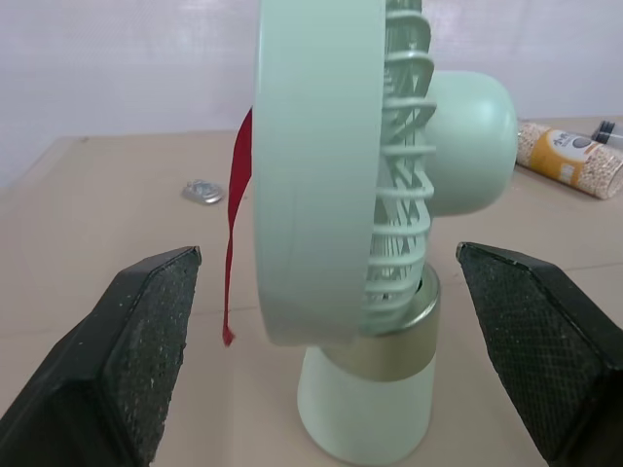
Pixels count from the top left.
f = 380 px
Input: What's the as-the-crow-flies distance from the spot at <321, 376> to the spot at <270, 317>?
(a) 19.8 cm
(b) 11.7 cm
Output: (b) 11.7 cm
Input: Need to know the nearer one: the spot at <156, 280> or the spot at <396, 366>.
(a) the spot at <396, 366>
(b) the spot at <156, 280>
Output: (b) the spot at <156, 280>
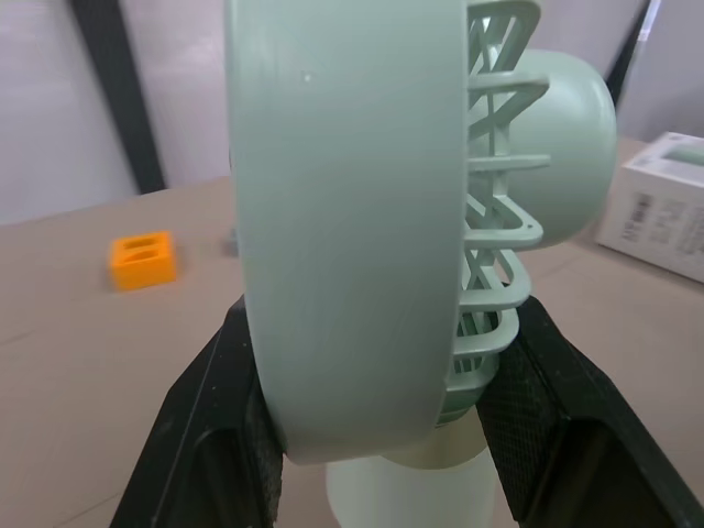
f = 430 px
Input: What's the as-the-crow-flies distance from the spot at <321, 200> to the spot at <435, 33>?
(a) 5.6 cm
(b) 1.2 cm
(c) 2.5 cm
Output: (c) 2.5 cm
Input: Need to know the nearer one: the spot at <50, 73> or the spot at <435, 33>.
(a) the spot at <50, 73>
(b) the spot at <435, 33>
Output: (b) the spot at <435, 33>
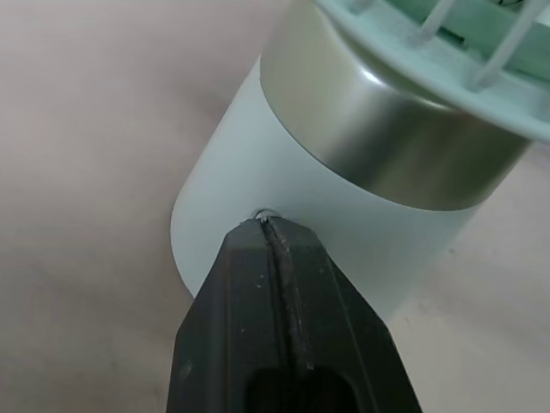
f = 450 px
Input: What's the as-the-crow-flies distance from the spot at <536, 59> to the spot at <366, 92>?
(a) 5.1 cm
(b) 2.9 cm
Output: (b) 2.9 cm
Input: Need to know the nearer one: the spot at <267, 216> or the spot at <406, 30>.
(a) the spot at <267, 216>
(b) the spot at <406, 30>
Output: (b) the spot at <406, 30>
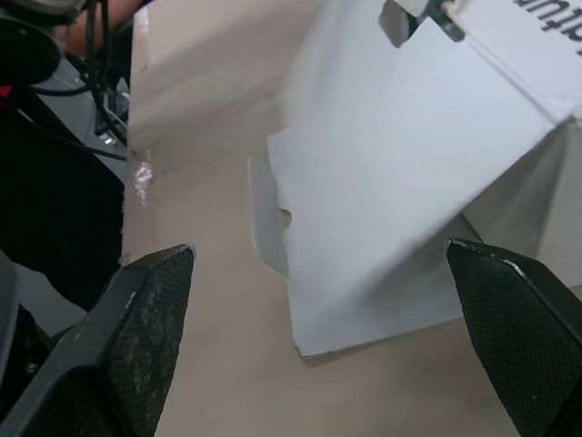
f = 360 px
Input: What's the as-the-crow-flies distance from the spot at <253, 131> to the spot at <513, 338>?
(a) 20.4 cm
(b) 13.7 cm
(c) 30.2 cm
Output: (a) 20.4 cm
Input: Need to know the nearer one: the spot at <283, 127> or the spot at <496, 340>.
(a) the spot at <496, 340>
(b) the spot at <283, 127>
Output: (a) the spot at <496, 340>
